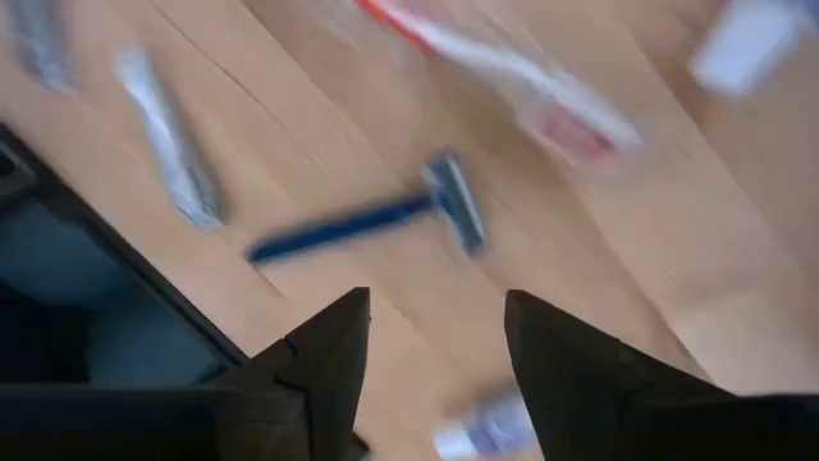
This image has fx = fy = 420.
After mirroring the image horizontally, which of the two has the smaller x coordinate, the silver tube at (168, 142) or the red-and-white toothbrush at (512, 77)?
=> the red-and-white toothbrush
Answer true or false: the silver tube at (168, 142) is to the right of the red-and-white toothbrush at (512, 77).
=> false
